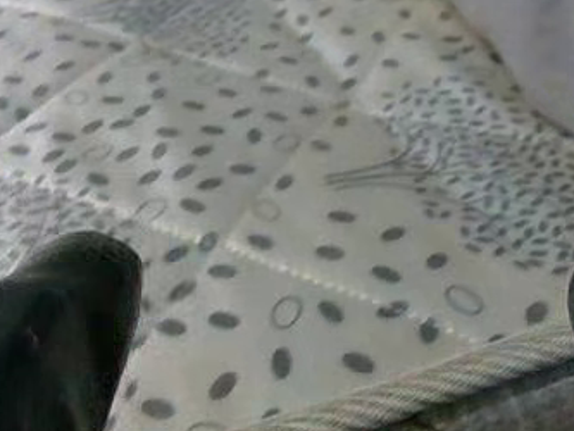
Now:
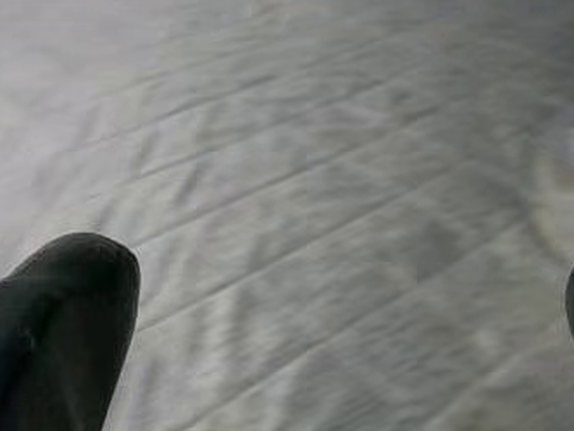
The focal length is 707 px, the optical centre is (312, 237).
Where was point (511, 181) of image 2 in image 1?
out of view
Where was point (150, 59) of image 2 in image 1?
out of view
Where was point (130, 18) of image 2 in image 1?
out of view
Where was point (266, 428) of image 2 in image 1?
out of view
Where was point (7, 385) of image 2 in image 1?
on the gripper
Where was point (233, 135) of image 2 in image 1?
out of view
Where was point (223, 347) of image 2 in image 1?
out of view
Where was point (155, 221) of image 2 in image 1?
out of view
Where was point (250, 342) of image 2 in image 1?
out of view
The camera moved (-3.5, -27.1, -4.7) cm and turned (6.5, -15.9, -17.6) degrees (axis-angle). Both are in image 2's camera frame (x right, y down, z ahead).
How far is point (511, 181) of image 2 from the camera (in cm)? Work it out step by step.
In image 1: out of view, so can't triangulate
Depth by eye ≈ 69.5 cm
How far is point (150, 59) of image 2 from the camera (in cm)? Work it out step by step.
In image 1: out of view, so can't triangulate
Depth by eye ≈ 91.8 cm
